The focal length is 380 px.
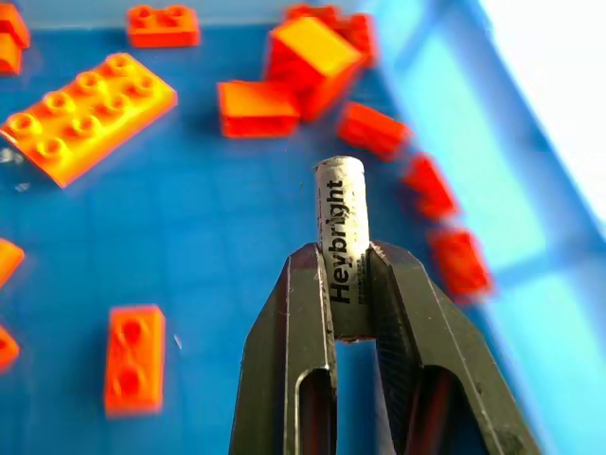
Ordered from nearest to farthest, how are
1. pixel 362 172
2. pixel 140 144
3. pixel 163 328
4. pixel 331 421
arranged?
pixel 331 421 → pixel 362 172 → pixel 163 328 → pixel 140 144

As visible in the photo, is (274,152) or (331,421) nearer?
(331,421)

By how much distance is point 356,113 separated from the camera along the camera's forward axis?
0.17m

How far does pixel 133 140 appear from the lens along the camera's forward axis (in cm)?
16.3

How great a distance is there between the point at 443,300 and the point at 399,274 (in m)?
0.01

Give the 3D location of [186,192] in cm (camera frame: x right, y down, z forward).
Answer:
(-4.8, -1.4, 15.9)

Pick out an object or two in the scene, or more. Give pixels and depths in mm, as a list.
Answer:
- battery (339, 222): 96 mm

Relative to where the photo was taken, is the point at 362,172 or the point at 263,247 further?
the point at 263,247

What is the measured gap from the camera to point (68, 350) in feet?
0.41

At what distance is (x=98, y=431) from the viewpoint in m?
0.12

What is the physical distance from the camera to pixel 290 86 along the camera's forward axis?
0.17 m

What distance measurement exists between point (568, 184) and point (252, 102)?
124 mm

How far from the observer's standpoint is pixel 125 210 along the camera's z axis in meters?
0.15

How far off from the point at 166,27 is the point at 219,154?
6.9 centimetres

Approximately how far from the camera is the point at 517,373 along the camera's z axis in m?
0.15

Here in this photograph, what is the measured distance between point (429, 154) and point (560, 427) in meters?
0.12

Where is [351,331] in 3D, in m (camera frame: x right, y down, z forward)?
(0.012, 0.023, 0.084)

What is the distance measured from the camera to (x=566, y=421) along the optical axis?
132mm
